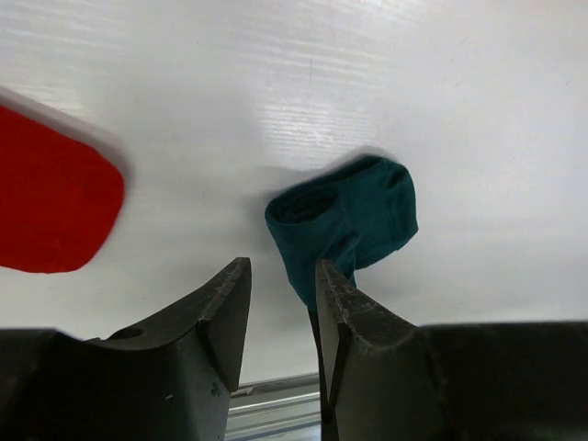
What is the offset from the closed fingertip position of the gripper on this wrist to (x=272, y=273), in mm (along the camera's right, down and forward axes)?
(-11, 17, 99)

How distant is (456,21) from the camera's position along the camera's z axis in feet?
0.603

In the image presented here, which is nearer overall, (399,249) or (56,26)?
(56,26)

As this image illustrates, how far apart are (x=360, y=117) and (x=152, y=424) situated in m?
0.178

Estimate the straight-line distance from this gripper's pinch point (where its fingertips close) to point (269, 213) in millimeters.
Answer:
60

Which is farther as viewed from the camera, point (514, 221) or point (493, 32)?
point (514, 221)

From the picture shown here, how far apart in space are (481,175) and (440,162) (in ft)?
0.139

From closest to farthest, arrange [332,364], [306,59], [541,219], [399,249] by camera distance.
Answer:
[332,364]
[306,59]
[399,249]
[541,219]

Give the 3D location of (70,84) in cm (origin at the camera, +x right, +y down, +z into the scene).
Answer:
(-9.4, -5.9, 14.8)

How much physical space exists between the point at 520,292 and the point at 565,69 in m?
0.240

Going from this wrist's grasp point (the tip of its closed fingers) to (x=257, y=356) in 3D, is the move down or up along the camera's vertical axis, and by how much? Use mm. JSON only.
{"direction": "down", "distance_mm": 94}

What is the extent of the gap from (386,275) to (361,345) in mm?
237

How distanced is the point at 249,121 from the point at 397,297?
20.6 centimetres

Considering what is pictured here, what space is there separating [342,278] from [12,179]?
15.0 centimetres

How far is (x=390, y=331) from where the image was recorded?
0.074 metres

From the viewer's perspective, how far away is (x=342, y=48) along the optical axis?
0.572 ft

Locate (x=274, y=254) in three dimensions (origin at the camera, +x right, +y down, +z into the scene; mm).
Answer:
(-15, 19, 240)

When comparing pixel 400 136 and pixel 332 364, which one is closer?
pixel 332 364

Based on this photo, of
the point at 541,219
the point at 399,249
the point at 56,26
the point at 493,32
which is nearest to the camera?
the point at 56,26

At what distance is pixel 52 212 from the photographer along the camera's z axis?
168 millimetres

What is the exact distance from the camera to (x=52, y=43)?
139 millimetres

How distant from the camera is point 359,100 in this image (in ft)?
0.634

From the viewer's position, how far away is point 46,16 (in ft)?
0.439

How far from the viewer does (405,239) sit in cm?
24.7

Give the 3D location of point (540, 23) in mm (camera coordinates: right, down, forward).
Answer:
(137, -113, 199)

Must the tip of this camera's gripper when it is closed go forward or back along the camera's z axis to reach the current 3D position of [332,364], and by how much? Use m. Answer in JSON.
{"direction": "back", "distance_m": 0.050}

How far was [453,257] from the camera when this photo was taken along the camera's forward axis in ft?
0.998
